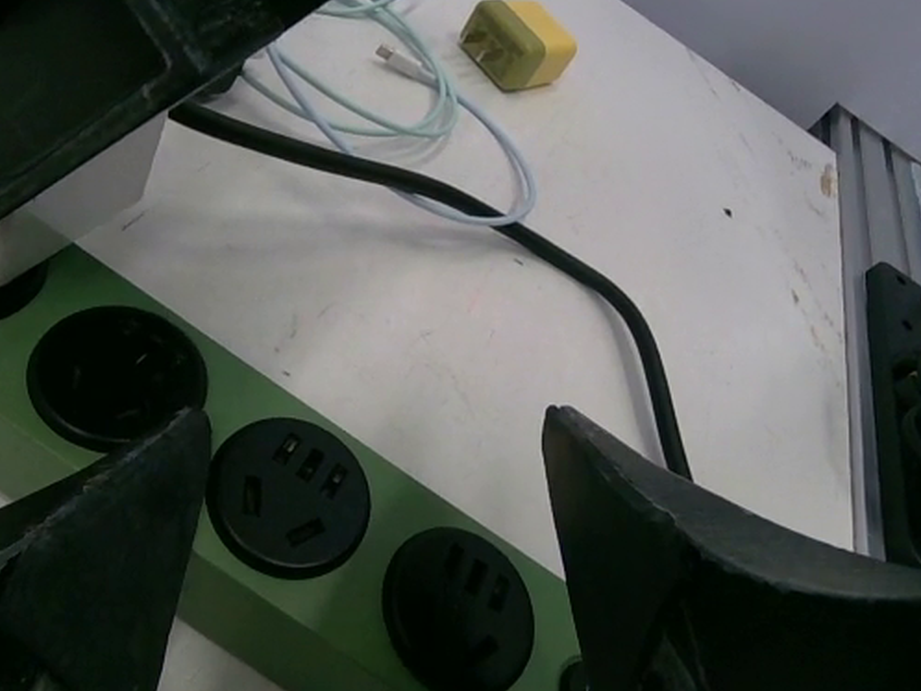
Operator: Scanning the photo from its right edge to its left, does the centre come after or before the socket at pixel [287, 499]?
Robot: before
Operator: Would pulling the yellow charger toward the socket mean dragging it to the right in the image?
Robot: no
Operator: Suppose both were swapped for identical balls at the same spots. Which ball would appear tinier, the yellow charger or the socket?
Robot: the yellow charger
